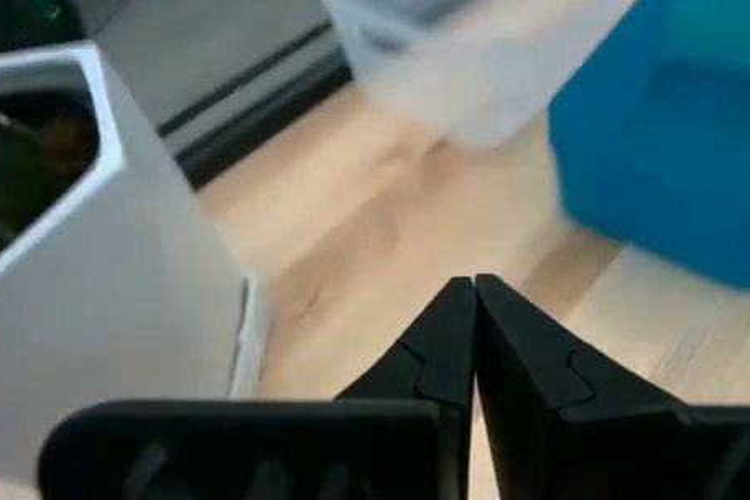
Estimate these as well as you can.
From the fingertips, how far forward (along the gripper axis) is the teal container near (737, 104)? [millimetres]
235
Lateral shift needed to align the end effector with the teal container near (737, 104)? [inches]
right: 7.1
